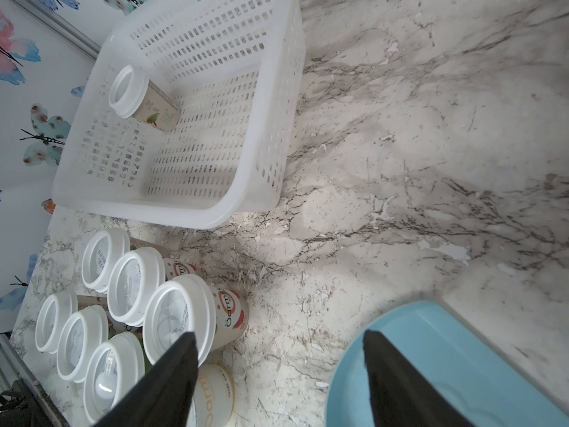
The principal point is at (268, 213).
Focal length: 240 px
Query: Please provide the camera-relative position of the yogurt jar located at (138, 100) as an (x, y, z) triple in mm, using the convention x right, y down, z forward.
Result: -187, -143, 330
